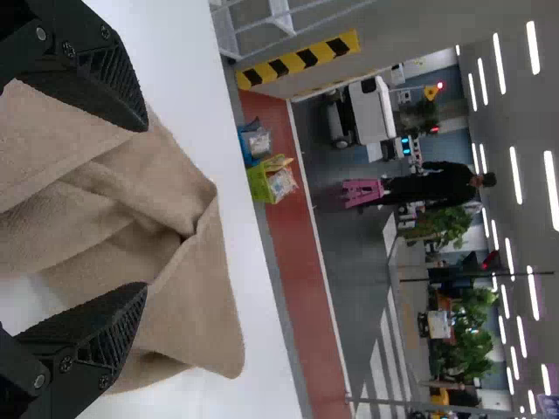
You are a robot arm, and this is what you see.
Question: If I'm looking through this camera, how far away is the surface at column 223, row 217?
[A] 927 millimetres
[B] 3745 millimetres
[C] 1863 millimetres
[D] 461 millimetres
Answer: [D] 461 millimetres

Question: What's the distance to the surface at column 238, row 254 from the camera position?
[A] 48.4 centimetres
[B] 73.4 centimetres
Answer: [A] 48.4 centimetres

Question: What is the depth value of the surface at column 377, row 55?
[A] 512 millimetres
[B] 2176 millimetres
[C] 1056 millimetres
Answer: [B] 2176 millimetres

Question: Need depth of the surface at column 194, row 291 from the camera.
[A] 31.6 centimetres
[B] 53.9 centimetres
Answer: [A] 31.6 centimetres

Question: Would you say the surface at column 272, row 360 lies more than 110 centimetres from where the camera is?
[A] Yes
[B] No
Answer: [B] No

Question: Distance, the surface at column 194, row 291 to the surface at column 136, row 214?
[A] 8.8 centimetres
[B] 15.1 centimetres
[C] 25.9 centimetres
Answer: [A] 8.8 centimetres

